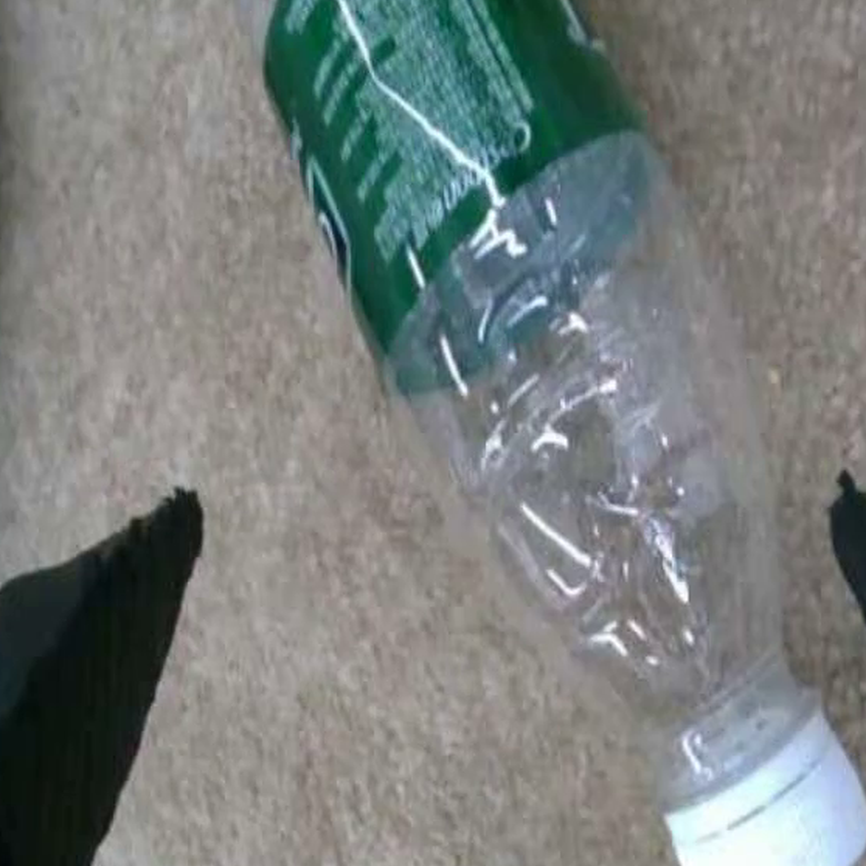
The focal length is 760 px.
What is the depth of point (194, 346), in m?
0.241
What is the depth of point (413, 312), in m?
0.134
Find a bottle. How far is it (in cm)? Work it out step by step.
Location: (550, 328)
Endpoints: (444, 469), (737, 339)
Span in pixels = √((737 - 444)² + (469 - 339)²) = 321 px
Physical span ≈ 5.5 cm
Depth = focal length × physical span / span in pixels = 760 × 5.5 / 321 = 13.0 cm
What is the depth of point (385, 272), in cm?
13.7
